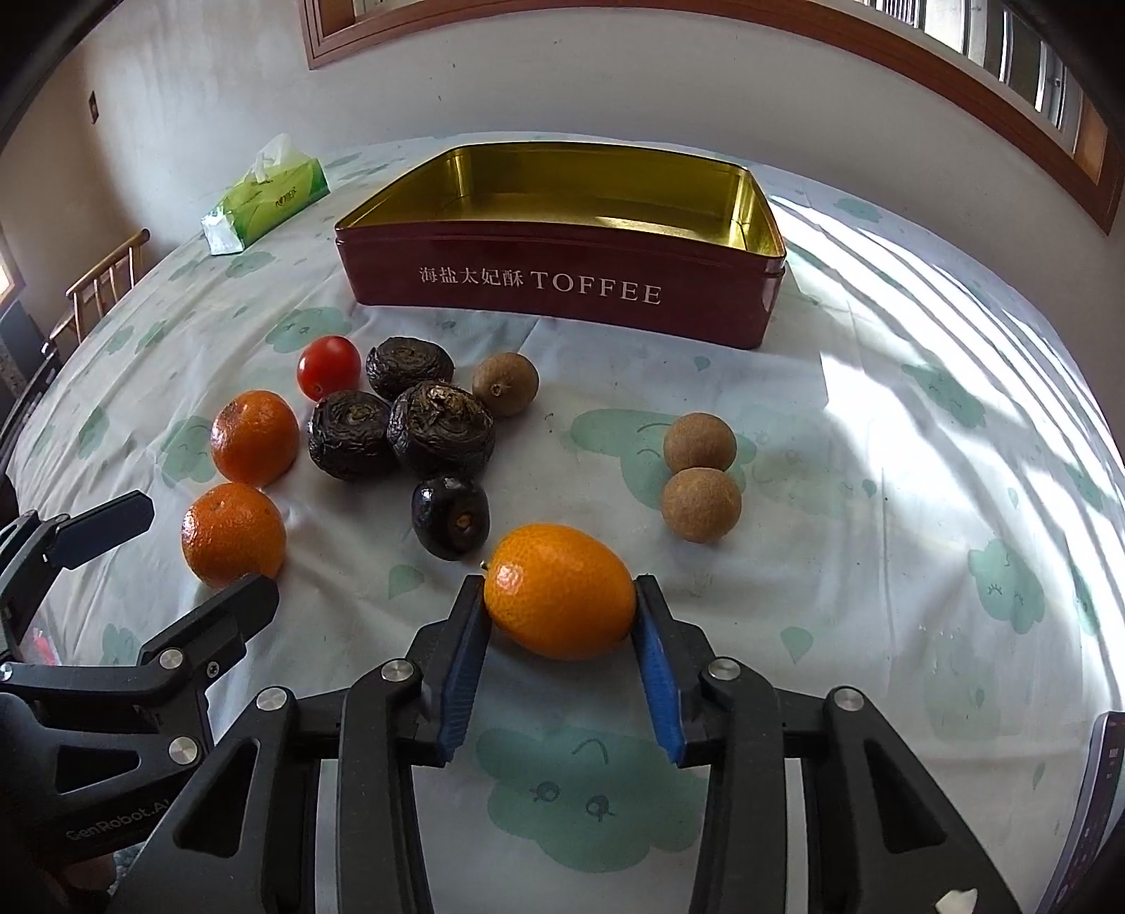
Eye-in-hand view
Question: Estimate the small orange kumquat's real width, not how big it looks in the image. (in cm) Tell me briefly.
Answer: 4 centimeters or so.

